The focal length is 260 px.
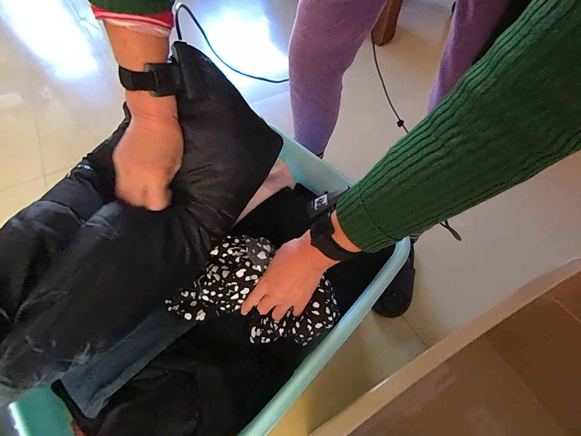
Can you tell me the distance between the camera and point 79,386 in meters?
0.376

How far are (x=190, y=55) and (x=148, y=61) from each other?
70mm

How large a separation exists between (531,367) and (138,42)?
118.1cm

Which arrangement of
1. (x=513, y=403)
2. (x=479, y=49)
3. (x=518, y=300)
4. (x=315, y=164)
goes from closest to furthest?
(x=479, y=49), (x=518, y=300), (x=315, y=164), (x=513, y=403)

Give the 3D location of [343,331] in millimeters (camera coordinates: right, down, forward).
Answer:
(79, 169, 393)

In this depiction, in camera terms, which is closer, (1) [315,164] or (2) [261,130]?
(2) [261,130]

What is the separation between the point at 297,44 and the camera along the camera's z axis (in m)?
0.523

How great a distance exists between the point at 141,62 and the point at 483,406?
3.763ft

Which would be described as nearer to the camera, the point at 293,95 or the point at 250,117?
the point at 250,117

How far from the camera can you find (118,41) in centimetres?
29.0

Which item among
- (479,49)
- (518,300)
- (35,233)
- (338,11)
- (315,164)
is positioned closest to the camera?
(35,233)

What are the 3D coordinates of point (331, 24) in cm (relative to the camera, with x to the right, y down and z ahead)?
(7.4, -34.9, 47.7)

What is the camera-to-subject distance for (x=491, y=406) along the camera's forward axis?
30.05 inches

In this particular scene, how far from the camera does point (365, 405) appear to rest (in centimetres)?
32.8

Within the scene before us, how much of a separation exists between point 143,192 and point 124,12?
0.193m

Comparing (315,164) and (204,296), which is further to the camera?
(315,164)

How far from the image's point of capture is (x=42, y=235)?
0.887ft

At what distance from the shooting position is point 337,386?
72.9cm

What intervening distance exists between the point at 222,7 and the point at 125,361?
271.3 cm

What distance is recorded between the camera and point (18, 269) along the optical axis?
0.811ft

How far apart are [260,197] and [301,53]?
0.301m

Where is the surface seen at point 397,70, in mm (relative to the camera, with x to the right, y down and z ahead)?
(919, -1267, 2263)

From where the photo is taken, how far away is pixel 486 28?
0.344 metres
